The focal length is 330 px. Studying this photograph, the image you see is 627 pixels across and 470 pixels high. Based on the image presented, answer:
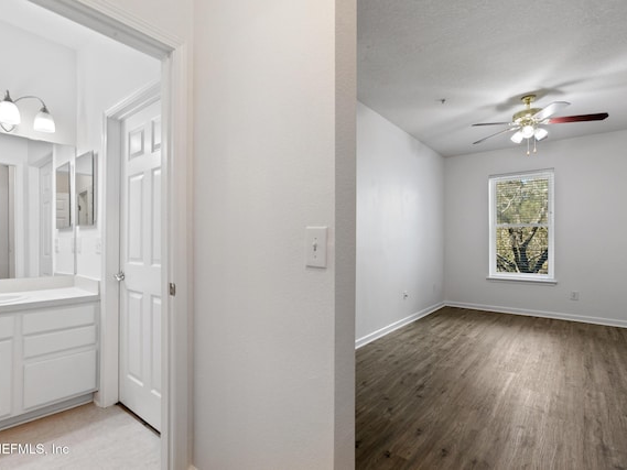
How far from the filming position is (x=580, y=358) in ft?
11.2

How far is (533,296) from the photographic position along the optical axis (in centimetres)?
522

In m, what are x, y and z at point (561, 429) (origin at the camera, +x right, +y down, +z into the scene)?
(1.57, 1.23, 2.14)

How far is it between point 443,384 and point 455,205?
3832 millimetres

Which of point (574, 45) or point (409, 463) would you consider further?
point (574, 45)

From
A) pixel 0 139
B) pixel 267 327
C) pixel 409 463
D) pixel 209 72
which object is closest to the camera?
pixel 267 327

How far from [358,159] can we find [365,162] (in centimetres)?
16

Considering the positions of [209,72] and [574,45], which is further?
[574,45]

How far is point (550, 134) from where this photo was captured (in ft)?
15.5

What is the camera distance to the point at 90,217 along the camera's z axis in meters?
2.40

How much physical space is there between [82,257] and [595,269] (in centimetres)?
626

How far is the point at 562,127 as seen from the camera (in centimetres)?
442

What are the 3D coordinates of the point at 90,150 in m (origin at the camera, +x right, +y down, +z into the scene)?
(-1.73, -0.66, 2.47)

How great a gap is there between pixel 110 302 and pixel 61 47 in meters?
2.09

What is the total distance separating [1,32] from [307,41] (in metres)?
2.63

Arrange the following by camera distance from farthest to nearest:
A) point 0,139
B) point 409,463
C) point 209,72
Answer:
1. point 0,139
2. point 409,463
3. point 209,72

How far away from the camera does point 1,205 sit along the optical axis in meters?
2.32

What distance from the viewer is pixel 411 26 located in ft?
7.65

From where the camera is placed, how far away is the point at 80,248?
2546mm

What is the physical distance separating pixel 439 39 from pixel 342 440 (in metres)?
2.70

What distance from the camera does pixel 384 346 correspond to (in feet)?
12.2

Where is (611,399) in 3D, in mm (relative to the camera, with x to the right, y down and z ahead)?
(2242, 1239, 2563)

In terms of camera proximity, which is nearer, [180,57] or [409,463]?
[180,57]
